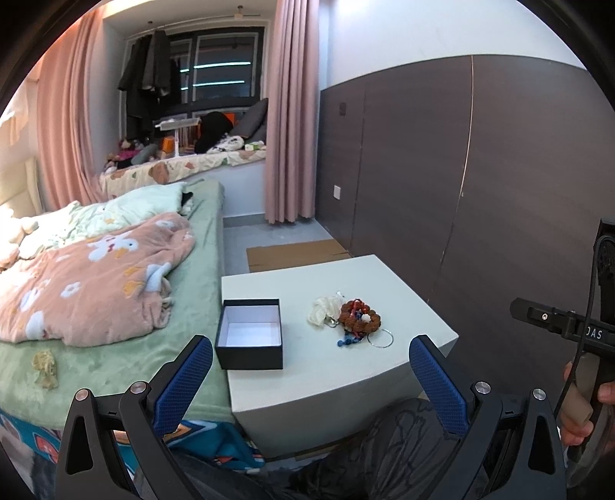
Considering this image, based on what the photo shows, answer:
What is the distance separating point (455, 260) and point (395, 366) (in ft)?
1.98

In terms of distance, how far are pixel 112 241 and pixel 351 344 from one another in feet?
2.32

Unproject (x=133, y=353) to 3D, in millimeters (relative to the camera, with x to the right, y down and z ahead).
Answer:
(-337, 165, 340)

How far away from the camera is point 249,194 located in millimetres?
1885

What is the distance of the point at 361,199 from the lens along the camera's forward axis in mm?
1341

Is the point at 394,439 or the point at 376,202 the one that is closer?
the point at 394,439

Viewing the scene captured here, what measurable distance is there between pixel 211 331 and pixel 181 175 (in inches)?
65.30

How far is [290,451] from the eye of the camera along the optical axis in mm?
471

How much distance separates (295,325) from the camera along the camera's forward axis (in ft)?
1.47

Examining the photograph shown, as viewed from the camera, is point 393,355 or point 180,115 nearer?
point 393,355

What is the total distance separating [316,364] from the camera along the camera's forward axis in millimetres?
370

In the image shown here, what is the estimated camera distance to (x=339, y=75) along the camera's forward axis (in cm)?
131.7

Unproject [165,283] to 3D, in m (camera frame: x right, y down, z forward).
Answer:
(-0.343, 0.039, 0.489)

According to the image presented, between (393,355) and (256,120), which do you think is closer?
(393,355)

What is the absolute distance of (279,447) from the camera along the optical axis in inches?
16.73

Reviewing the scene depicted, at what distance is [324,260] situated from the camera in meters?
1.53

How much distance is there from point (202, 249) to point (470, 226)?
2.968 ft

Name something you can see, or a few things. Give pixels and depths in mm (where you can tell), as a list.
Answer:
- open black box (251, 333): 419 mm
- pink blanket (88, 285)
- brown bead bracelet (359, 318)
- white table (358, 369): 358 mm
- dark panelled wall (481, 185): 595 mm
- bed (138, 361): 328 mm
